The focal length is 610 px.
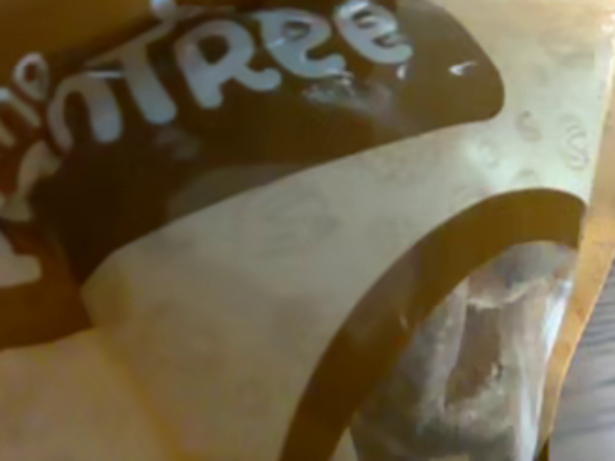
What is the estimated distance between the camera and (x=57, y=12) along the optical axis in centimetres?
11.0

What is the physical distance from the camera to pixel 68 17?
4.29 inches

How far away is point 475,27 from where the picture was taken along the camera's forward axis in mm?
100

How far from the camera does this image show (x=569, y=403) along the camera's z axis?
0.127 m

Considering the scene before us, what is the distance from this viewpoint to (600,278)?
0.120 m

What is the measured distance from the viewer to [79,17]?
0.356 ft

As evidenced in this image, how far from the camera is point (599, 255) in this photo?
0.119 metres

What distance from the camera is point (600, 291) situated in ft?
0.397

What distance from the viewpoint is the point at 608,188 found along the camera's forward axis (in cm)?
11.3
